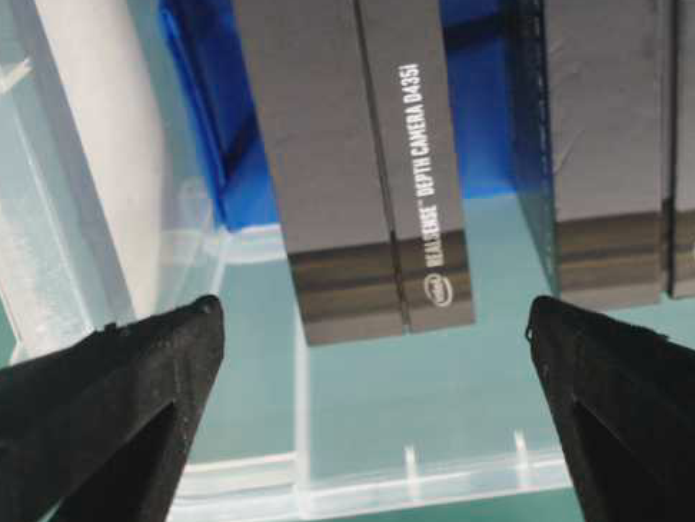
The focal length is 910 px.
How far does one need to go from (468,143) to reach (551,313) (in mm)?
196

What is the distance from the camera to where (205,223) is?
32.5cm

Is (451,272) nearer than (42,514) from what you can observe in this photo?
No

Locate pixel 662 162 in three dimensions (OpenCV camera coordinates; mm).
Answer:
(88, -28, 254)

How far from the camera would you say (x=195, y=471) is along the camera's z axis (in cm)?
25.2

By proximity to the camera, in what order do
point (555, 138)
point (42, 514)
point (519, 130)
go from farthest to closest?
point (519, 130)
point (555, 138)
point (42, 514)

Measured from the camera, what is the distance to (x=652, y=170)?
0.824 feet

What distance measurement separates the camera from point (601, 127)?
0.245 meters

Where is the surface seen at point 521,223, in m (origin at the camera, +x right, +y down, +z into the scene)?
(0.064, -0.014, 0.333)

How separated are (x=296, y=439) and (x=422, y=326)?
5.1cm

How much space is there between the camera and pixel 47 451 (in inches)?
3.83

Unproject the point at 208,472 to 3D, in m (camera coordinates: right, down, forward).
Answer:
(-0.038, 0.058, 0.251)

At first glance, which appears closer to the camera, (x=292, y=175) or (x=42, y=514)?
(x=42, y=514)

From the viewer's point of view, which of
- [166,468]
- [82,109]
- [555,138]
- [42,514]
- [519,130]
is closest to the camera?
[42,514]

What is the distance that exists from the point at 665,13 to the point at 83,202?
6.03 inches

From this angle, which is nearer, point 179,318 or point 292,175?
point 179,318

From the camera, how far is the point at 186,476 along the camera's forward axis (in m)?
0.250

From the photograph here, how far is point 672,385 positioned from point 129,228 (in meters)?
0.169

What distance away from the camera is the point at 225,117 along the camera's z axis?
1.094 feet

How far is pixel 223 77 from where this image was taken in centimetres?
32.5

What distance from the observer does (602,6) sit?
0.230 metres

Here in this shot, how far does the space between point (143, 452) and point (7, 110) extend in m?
0.086

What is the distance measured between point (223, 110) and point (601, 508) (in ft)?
0.775
